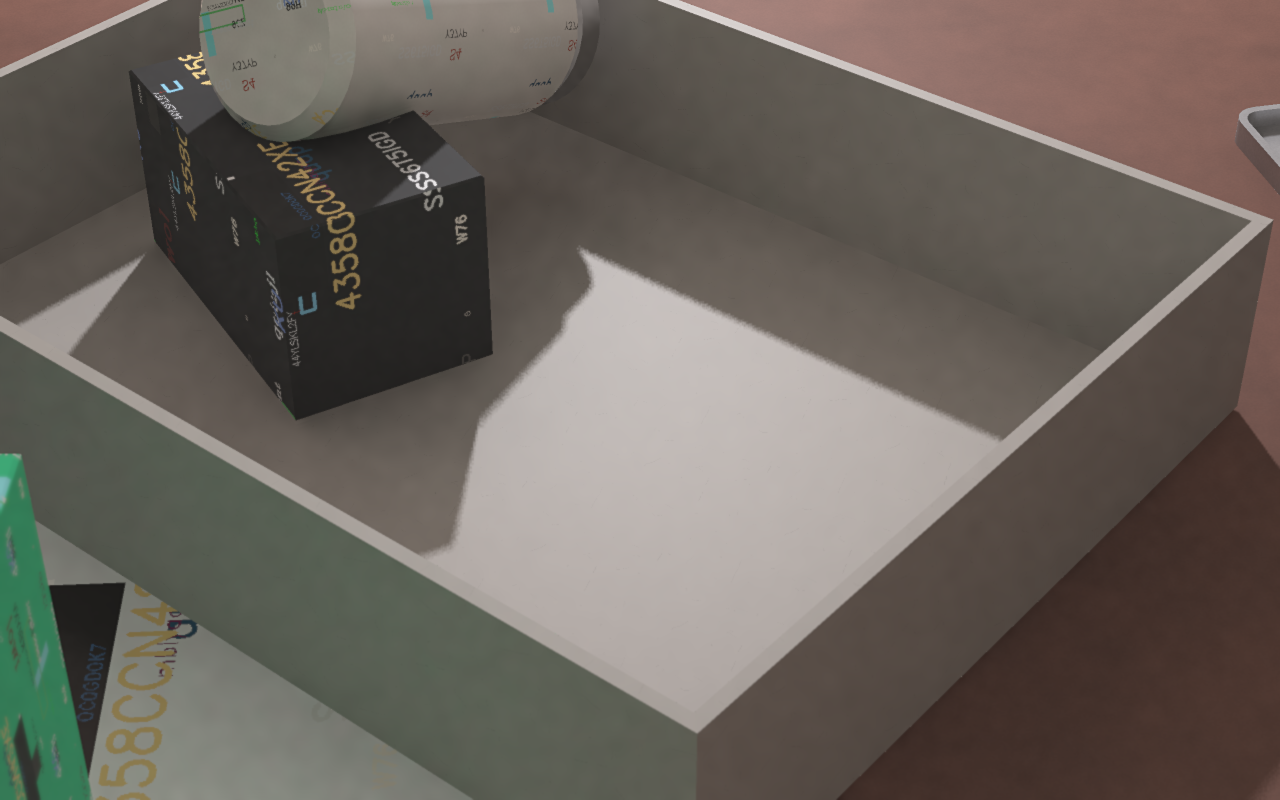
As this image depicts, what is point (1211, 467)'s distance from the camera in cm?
75.1

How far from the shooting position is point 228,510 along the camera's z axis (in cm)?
64.3

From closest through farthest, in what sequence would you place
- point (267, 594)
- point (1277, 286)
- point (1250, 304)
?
point (267, 594), point (1250, 304), point (1277, 286)

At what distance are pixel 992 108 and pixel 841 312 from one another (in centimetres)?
17.3

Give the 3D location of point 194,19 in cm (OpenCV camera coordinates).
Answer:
(-17.1, -14.6, 87.1)

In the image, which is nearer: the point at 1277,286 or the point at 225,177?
the point at 225,177

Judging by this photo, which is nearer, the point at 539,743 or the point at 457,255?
the point at 539,743

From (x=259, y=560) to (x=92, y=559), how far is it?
0.304 feet

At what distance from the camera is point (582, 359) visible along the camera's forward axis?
0.793 m

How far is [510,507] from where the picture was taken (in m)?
0.728

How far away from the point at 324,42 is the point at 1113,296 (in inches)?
11.08

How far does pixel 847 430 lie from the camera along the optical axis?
760 mm

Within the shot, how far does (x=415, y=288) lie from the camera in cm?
76.1

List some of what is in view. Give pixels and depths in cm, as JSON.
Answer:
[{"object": "box", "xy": [318, 241], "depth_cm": 73.0}]

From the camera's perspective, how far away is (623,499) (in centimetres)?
73.1

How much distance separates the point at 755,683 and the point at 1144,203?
0.903ft

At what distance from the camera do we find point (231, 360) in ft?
2.601

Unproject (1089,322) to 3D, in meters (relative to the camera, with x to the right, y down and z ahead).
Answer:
(0.157, -0.027, 0.794)
